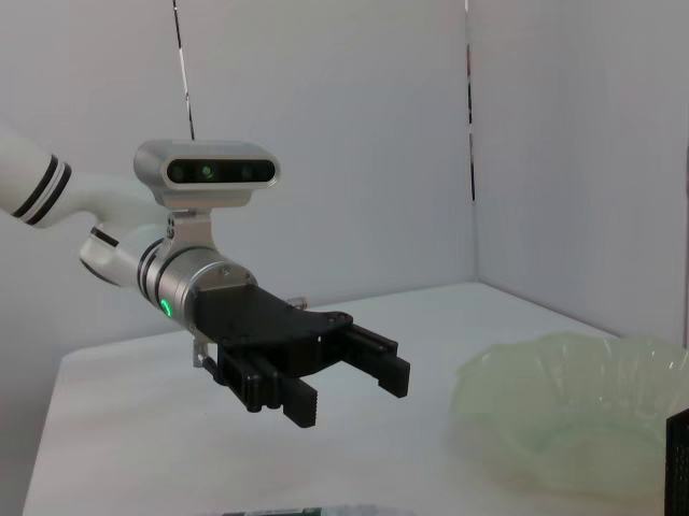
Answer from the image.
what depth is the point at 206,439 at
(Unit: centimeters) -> approx. 56.4 centimeters
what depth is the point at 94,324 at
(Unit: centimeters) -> approx. 86.1 centimeters
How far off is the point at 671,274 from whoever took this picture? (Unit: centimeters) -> approx. 65.0 centimeters
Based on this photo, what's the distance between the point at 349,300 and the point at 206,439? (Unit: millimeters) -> approx. 435 millimeters
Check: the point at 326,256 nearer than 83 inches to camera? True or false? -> true
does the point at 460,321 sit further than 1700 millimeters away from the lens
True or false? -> false
